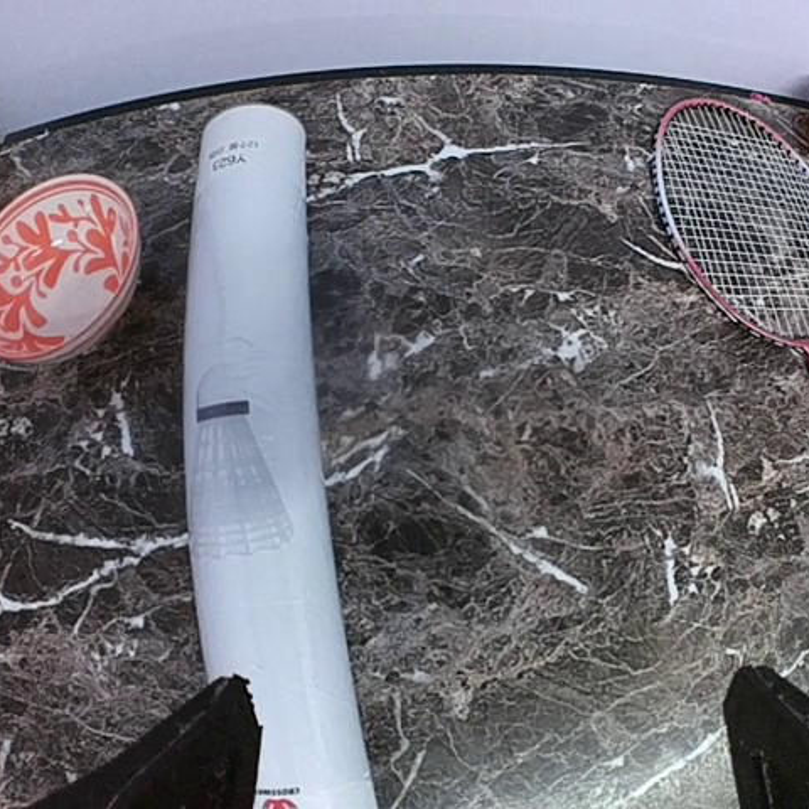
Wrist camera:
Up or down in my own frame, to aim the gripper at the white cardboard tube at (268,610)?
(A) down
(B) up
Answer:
(A) down
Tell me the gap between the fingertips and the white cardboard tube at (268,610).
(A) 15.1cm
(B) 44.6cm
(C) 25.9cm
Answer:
(A) 15.1cm
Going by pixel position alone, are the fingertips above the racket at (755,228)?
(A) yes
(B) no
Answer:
(B) no
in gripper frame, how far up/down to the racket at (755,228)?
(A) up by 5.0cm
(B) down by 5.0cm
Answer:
(A) up by 5.0cm
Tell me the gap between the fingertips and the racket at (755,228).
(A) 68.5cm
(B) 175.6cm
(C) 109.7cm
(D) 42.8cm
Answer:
(D) 42.8cm
